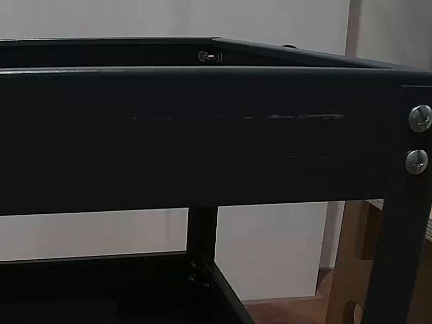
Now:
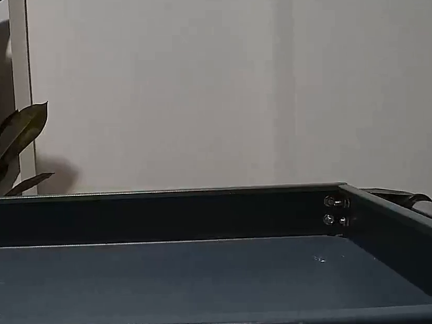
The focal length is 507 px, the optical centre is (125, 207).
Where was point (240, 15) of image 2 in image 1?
out of view
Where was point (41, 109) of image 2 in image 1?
out of view
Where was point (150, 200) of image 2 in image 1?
[23, 49]
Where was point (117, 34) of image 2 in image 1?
out of view
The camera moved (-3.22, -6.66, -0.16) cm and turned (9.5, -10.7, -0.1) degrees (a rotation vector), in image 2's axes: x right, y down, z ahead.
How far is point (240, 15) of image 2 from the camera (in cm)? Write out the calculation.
Match in image 1: out of view, so can't triangulate
Depth: about 155.6 cm
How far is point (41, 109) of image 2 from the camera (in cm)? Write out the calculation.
Match in image 1: out of view, so can't triangulate
Depth: about 136.6 cm
